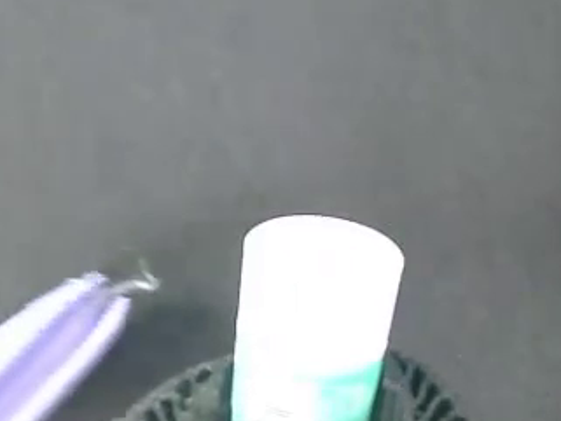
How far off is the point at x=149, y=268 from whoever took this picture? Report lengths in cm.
Maybe 28.2 centimetres.
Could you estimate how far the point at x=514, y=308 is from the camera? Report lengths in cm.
It's about 23.4 centimetres away.
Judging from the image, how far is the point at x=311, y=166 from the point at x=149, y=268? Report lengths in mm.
It's about 69 millimetres.
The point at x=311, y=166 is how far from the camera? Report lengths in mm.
The camera is 260 millimetres from the point at x=311, y=166.
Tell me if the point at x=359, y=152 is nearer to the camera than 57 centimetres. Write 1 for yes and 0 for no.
1
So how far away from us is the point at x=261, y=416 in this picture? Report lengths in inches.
Estimated at 4.8 inches.
